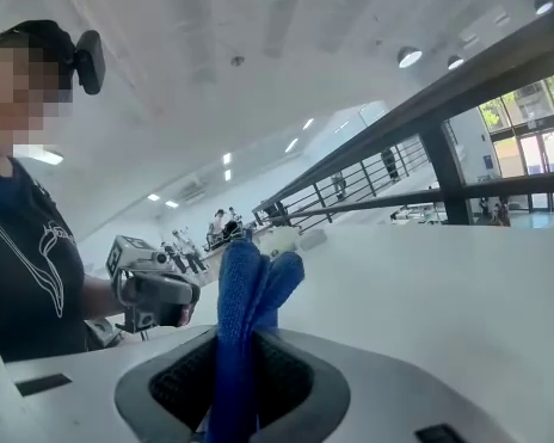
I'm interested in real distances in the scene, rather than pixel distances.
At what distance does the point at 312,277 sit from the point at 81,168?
14.311 ft

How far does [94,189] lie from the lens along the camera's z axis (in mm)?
2474

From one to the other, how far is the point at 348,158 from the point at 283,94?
3764mm

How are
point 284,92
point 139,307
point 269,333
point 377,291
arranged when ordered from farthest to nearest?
point 284,92 > point 377,291 > point 139,307 > point 269,333

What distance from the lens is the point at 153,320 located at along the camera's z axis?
22.1 cm

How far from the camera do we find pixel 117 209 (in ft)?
9.205

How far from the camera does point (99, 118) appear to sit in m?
1.949

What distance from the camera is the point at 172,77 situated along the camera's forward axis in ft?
7.591

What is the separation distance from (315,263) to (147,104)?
12.434 feet

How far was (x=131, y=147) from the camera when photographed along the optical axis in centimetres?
262.7

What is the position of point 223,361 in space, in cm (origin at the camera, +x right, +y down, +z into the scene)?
(-2.5, 7.5, 7.7)

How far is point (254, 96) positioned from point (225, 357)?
4218 millimetres

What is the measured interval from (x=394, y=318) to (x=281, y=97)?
4349 mm

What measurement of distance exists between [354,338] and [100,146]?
427.2 cm

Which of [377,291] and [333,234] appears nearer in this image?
[377,291]

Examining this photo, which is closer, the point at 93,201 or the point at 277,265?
the point at 277,265

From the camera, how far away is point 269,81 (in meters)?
3.338

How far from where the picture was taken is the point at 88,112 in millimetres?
1693

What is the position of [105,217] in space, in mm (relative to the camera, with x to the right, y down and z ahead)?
(-3523, -165, 2721)

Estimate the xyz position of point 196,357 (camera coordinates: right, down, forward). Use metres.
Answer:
(-0.036, 0.065, 0.066)

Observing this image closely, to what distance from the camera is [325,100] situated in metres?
3.940

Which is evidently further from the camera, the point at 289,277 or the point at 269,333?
the point at 289,277

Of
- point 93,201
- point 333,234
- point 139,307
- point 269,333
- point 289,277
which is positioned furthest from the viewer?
point 93,201
